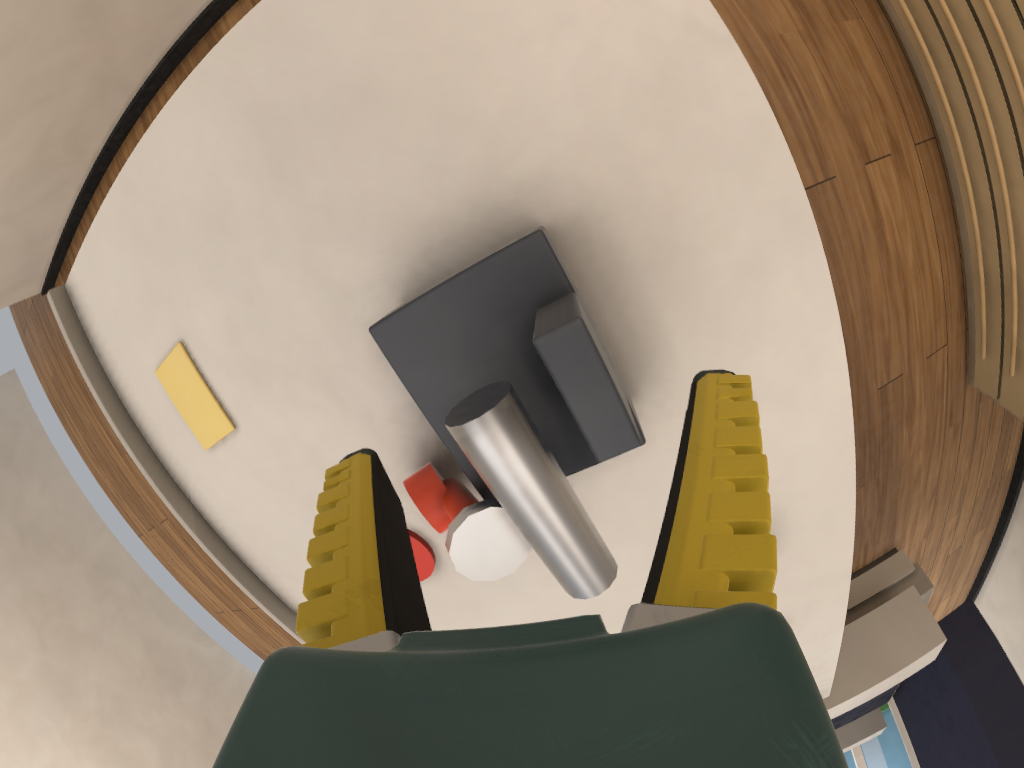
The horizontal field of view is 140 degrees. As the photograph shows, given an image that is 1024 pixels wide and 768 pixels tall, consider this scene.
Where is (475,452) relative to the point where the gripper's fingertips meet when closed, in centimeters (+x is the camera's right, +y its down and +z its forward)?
(-2.1, 0.3, 1.5)

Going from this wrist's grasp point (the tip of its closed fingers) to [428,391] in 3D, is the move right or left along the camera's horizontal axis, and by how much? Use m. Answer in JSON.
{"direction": "left", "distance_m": 0.051}

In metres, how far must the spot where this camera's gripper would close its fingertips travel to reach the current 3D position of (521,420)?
0.019

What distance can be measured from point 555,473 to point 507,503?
2.3cm

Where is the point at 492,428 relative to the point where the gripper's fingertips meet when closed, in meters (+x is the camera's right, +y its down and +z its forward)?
(-0.015, -0.006, 0.010)

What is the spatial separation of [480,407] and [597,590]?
0.351ft

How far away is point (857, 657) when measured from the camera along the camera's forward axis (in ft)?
1.782

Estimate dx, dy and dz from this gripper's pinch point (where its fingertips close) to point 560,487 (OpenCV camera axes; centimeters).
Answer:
(1.2, 2.0, 2.6)

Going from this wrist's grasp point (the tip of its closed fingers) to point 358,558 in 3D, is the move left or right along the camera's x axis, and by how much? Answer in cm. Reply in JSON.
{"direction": "left", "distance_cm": 4.3}

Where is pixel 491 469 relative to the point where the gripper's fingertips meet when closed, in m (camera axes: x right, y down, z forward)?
(-0.016, 0.010, 0.016)

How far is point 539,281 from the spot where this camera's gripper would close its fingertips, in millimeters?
83

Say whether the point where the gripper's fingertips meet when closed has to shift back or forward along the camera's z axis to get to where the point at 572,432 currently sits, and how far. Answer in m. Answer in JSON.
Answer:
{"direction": "forward", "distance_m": 0.077}

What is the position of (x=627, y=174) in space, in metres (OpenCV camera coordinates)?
(0.063, -0.115, 0.203)

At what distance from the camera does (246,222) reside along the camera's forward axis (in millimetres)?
230

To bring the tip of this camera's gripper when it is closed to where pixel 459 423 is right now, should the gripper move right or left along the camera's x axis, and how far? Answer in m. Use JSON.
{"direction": "left", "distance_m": 0.027}

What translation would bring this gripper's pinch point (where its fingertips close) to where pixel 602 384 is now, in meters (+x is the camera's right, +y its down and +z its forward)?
(0.026, -0.022, 0.014)

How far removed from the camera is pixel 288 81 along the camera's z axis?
0.621 ft

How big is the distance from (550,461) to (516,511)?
0.97 inches

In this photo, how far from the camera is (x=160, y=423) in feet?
1.026

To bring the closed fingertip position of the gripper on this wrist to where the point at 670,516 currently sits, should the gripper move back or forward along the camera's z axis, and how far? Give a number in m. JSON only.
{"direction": "back", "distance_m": 0.064}
